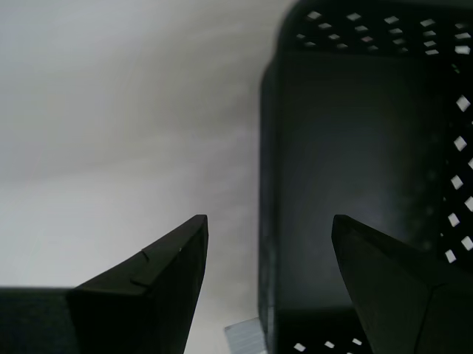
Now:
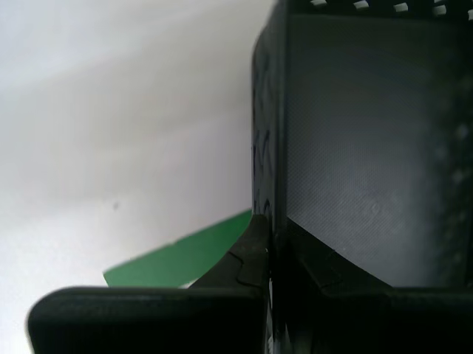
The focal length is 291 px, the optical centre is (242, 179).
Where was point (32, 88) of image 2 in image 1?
out of view
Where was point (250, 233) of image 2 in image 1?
on the gripper
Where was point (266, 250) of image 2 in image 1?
on the gripper
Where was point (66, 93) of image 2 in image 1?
out of view
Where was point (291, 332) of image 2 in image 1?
on the gripper
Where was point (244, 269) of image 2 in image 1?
on the gripper
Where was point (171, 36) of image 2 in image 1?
out of view
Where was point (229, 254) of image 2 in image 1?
on the gripper
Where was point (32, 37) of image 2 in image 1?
out of view
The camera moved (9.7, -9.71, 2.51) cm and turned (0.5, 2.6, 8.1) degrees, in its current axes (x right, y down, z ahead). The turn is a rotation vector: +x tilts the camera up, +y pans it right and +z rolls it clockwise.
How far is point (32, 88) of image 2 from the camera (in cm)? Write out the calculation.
Same point in image 1: out of view, so can't triangulate
Depth by eye ≈ 13.0 cm
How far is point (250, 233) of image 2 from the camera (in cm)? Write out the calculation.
Same point in image 1: it moves with the camera, so can't triangulate
Depth by eye ≈ 8.5 cm
